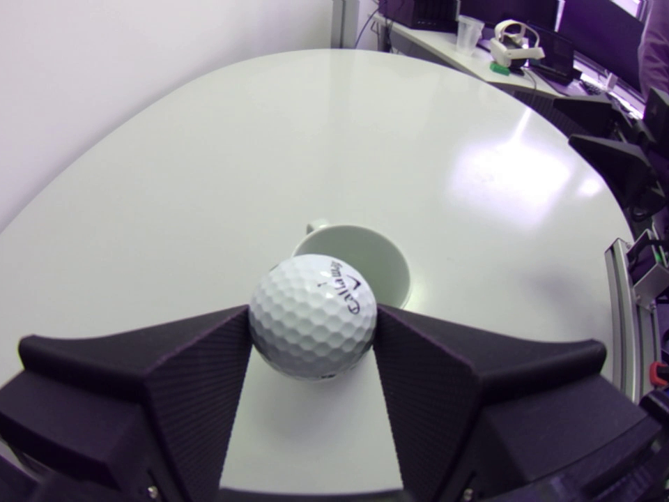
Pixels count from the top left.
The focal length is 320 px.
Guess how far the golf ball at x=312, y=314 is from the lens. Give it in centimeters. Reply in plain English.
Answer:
Looking through the camera, the golf ball at x=312, y=314 is about 11.0 cm away.
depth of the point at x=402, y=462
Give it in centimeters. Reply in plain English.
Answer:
The distance from the camera to the point at x=402, y=462 comes out to 9.1 cm.
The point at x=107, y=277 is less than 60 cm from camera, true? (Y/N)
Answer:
Y.
